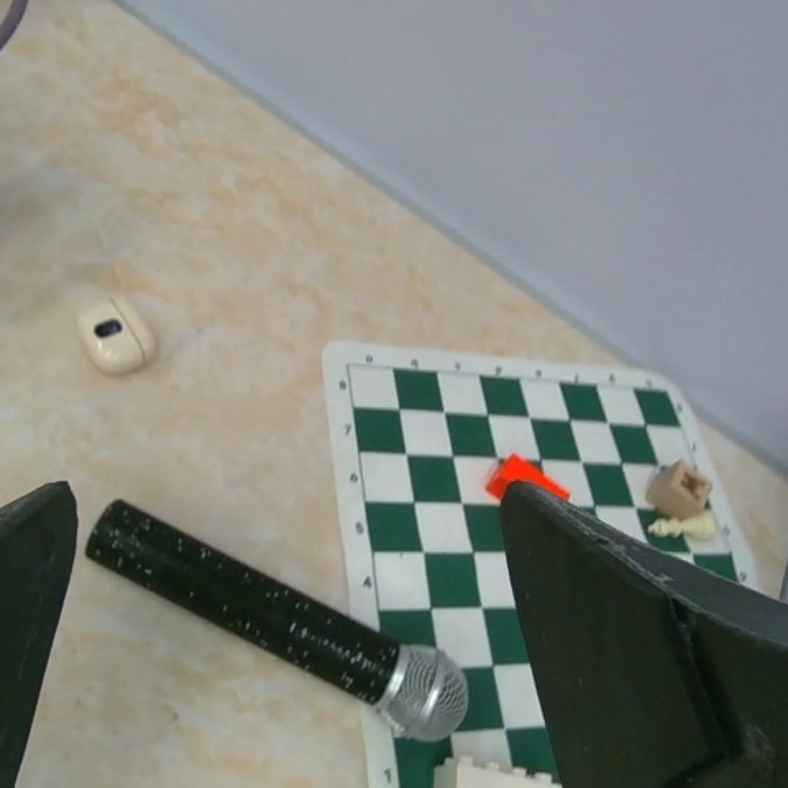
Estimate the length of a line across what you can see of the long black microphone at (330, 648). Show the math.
Real size ≈ 22.9 cm
Edges: (92, 529), (464, 715)
Size in the image = √((464 - 92)² + (715 - 529)²) = 416 px
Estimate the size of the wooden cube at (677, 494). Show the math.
Real size ≈ 4.0 cm
Edges: (663, 512), (696, 472)
Size in the image = √((696 - 663)² + (512 - 472)²) = 52 px
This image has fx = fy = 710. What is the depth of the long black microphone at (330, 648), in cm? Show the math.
Depth = focal length · real size / size in the image = 710 · 22.9 / 416 = 39.1 cm
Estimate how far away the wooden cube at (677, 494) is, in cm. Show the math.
Depth = focal length · real size / size in the image = 710 · 4.0 / 52 = 54.6 cm
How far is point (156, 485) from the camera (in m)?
0.454
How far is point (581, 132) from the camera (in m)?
0.557
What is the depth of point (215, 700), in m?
0.399
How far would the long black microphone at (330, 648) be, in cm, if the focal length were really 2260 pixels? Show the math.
Depth = focal length · real size / size in the image = 2260 · 22.9 / 416 = 124.4 cm
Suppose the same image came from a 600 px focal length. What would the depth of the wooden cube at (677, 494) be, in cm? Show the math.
Depth = focal length · real size / size in the image = 600 · 4.0 / 52 = 46.2 cm
